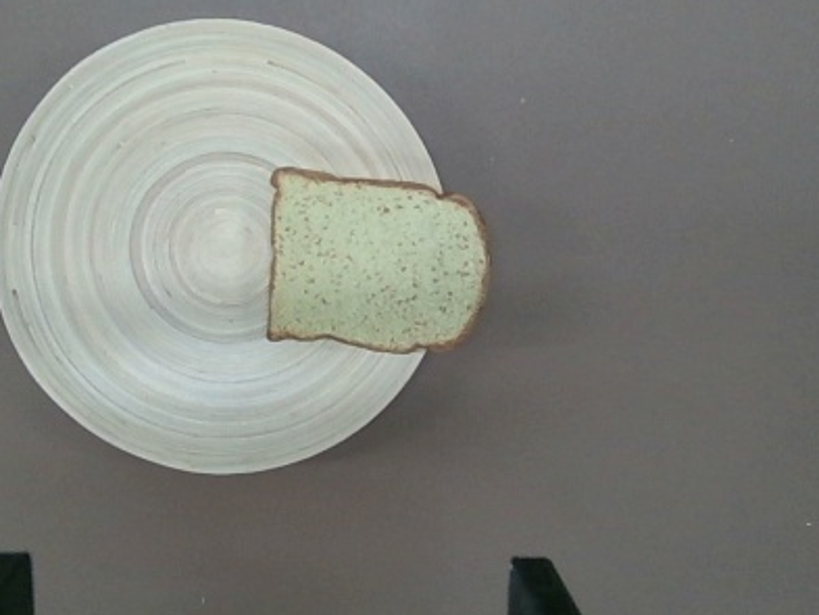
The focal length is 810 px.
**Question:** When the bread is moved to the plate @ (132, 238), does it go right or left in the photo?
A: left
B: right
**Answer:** A

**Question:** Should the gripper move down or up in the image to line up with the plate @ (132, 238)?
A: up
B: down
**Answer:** A

